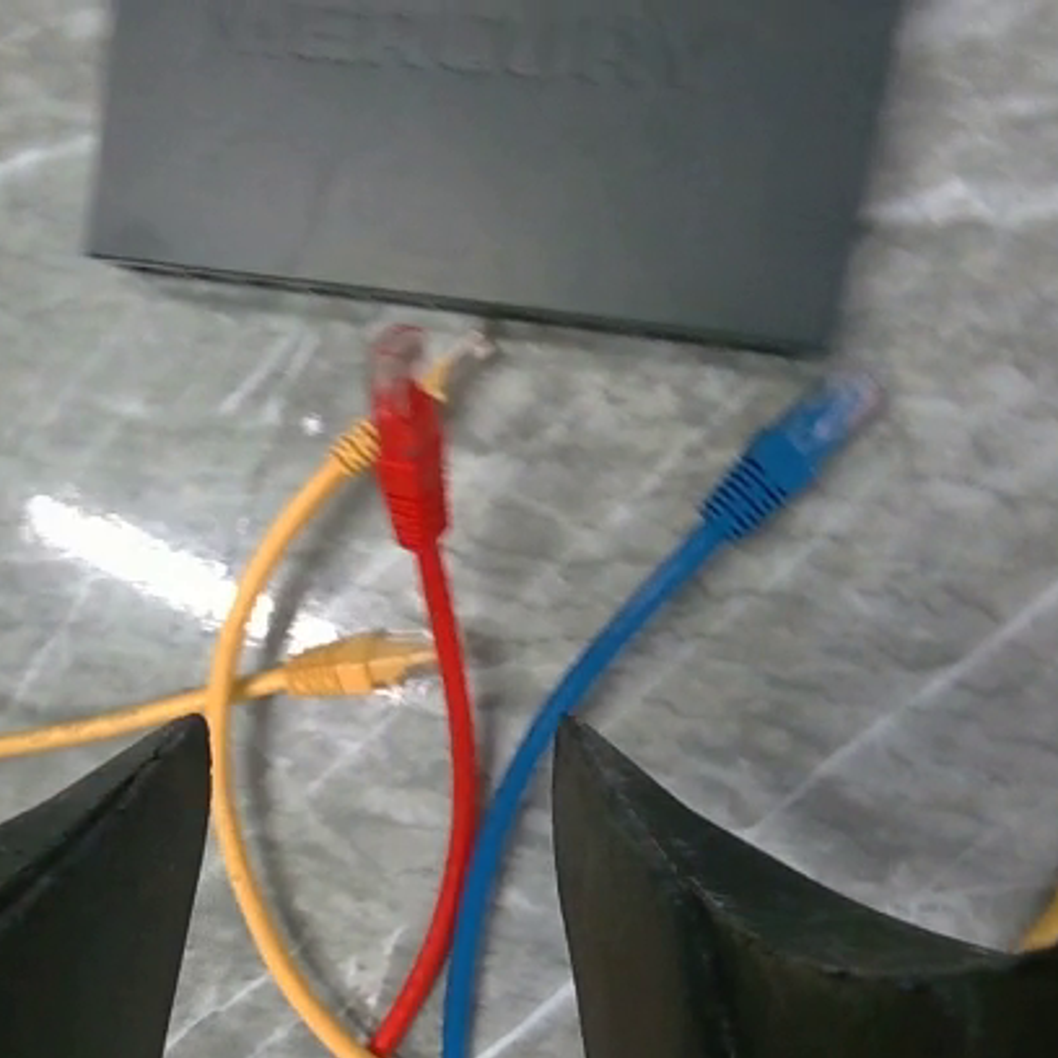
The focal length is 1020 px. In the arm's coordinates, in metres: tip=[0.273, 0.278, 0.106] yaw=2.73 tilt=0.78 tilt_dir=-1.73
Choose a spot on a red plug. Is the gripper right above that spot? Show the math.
Red plug: at (405, 413)
Spot straight below the gripper: (493, 646)
Gap right in the image ≈ -0.005 m
Gap up in the image ≈ 0.050 m
Image right, in the arm's axes = (cos(yaw), sin(yaw)) = (cos(2.73), sin(2.73)) = (-0.916, 0.400)
Image up, in the arm's axes = (-sin(yaw), cos(yaw)) = (-0.400, -0.916)
Move = gap right × image right + gap up × image up = -0.005 × (-0.916, 0.400) + 0.050 × (-0.400, -0.916) = (-0.015, -0.048) m
Goal = tip + move = (0.273, 0.278) + (-0.015, -0.048) = (0.258, 0.230) m
Distance to move = √((-0.015)² + (-0.048)²) = 0.050 m
Lined up (within 0.02 m)? 0.050 ≥ 0.02, so no
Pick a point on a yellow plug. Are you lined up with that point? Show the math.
Yellow plug: at (372, 662)
Spot straight below the gripper: (493, 646)
Gap right in the image ≈ -0.025 m
Gap up in the image ≈ -0.002 m
Image right, in the arm's axes = (cos(yaw), sin(yaw)) = (cos(2.73), sin(2.73)) = (-0.916, 0.400)
Image up, in the arm's axes = (-sin(yaw), cos(yaw)) = (-0.400, -0.916)
Move = gap right × image right + gap up × image up = -0.025 × (-0.916, 0.400) + (-0.002) × (-0.400, -0.916) = (0.024, -0.008) m
Goal = tip + move = (0.273, 0.278) + (0.024, -0.008) = (0.297, 0.270) m
Distance to move = √(0.024² + (-0.008)²) = 0.025 m
Lined up (within 0.02 m)? 0.025 ≥ 0.02, so no
